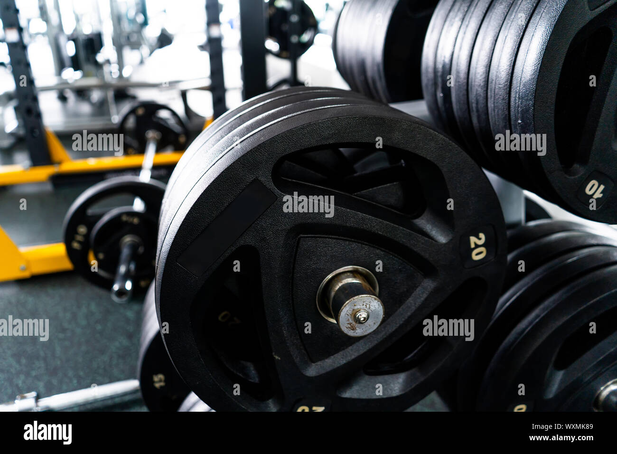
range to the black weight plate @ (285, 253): 84.8cm
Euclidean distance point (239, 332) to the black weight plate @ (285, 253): 16.9cm
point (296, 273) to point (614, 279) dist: 45.7cm
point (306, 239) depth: 85.4cm
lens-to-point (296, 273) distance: 86.7cm
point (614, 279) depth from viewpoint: 97.2cm
